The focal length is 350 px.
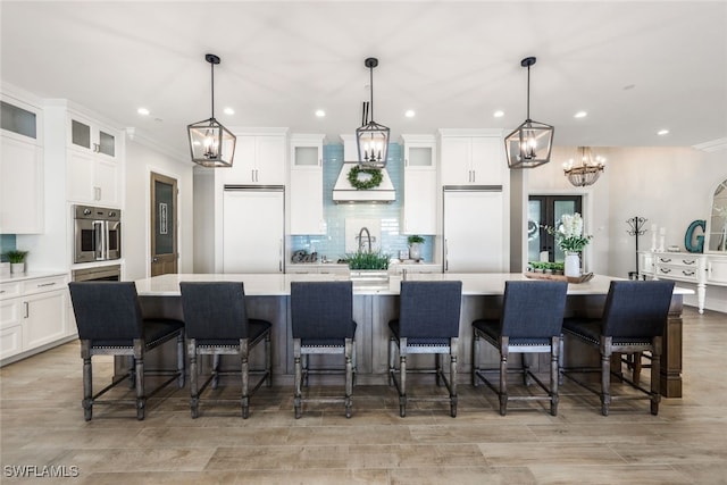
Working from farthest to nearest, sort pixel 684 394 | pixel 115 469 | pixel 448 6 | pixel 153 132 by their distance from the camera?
pixel 153 132, pixel 684 394, pixel 448 6, pixel 115 469

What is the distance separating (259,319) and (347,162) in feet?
9.84

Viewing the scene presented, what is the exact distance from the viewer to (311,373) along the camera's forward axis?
9.27 feet

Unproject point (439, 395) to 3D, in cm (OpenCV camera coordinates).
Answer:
(59, 119, 272)

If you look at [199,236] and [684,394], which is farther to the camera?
[199,236]

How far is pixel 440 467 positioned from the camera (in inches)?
75.6

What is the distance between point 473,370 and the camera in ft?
9.44

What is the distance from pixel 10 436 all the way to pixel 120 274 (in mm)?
2799

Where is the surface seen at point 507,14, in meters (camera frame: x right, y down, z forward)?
(0.97, -1.55, 2.38)

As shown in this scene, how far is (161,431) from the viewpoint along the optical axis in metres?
2.27

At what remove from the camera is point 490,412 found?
248cm

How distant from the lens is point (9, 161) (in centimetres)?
351

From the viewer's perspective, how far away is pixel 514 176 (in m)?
5.68

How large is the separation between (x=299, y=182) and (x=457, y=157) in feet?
7.57

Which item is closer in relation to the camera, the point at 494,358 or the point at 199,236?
the point at 494,358

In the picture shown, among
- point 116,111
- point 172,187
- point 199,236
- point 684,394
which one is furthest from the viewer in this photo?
point 199,236

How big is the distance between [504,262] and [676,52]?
2814mm

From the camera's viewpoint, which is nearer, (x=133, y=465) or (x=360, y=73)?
(x=133, y=465)

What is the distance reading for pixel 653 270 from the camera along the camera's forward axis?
5.95m

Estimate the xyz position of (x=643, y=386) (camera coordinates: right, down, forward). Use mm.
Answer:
(2297, 1184, 2877)

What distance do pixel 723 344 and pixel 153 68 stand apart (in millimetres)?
6542

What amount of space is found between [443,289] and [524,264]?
3.31 meters

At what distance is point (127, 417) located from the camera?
242 cm
